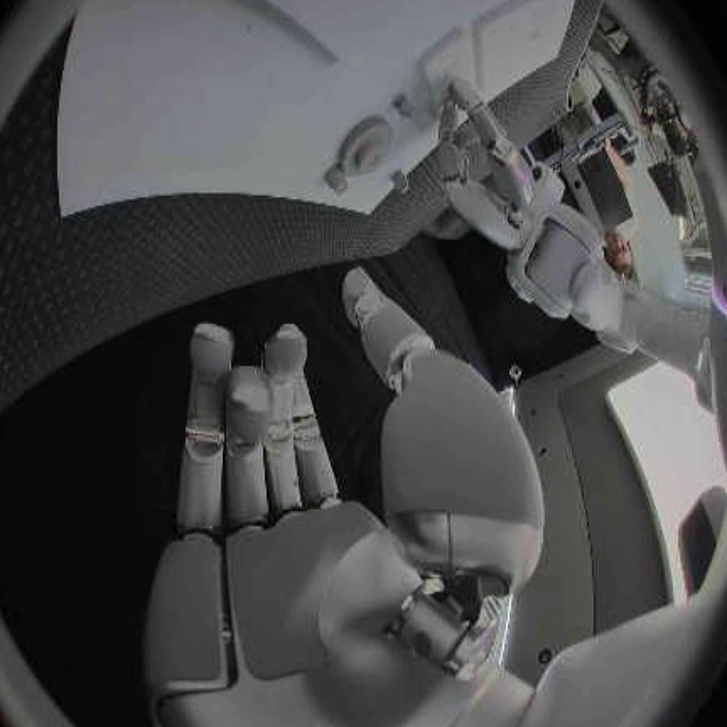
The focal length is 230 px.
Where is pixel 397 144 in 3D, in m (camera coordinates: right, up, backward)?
(0.046, 0.214, -0.229)

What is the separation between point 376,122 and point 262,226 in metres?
0.145

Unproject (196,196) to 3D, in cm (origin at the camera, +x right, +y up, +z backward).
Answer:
(-12.0, 10.1, -12.1)

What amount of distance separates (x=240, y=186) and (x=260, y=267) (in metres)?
0.147

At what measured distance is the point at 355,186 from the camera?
26.5cm

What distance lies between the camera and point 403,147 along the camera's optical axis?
0.792 ft

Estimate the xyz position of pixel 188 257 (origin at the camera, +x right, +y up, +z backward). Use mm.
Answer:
(-160, 82, -161)

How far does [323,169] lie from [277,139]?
0.074m

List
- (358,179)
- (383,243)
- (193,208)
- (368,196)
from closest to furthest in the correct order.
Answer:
(193,208)
(358,179)
(368,196)
(383,243)

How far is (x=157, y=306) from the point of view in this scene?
170mm

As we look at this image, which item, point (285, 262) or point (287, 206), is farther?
point (285, 262)

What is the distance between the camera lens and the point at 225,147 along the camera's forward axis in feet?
0.347

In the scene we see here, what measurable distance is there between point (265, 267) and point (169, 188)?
202 mm

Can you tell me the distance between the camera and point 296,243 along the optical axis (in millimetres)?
301

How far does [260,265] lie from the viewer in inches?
11.08

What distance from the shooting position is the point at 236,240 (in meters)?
0.201

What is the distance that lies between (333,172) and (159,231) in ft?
0.547

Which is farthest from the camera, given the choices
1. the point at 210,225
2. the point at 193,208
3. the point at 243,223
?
the point at 243,223

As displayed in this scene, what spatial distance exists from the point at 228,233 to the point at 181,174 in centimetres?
8.8

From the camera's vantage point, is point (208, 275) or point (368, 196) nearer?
point (208, 275)

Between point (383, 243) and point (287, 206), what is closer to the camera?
point (287, 206)

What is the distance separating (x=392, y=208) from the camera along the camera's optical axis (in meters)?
0.418

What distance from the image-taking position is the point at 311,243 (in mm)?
336
